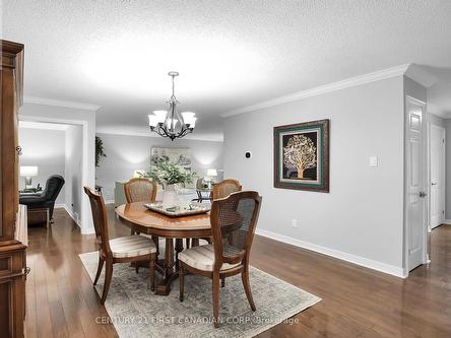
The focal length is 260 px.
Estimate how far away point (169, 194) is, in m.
2.795
